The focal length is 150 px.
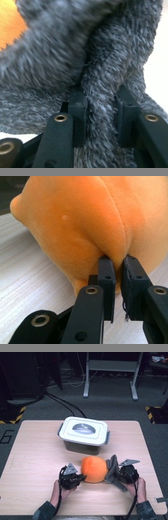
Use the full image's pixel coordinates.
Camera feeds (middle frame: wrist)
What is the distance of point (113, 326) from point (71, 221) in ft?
0.319

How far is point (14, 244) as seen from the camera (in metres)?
0.182

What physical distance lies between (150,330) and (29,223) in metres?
0.117

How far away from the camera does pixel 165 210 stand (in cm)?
11.6

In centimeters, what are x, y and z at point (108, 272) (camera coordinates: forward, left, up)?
(8.4, -1.4, -0.7)

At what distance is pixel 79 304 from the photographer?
0.062 m

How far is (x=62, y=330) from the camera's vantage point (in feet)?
0.211

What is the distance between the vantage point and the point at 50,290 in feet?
0.497

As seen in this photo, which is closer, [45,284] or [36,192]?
[36,192]

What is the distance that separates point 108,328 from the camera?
0.133 meters

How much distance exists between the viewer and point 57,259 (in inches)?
4.57

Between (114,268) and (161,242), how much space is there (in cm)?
4.8

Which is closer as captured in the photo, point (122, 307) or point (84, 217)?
point (84, 217)

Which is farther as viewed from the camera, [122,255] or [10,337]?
[10,337]

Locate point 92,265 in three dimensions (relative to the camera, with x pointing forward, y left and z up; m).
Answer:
(0.109, -0.007, -0.004)

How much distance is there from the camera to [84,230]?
9.7 centimetres

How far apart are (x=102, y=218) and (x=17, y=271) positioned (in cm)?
11.2

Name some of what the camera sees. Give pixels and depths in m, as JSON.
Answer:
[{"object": "orange plush toy", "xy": [102, 221], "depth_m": 0.089}]
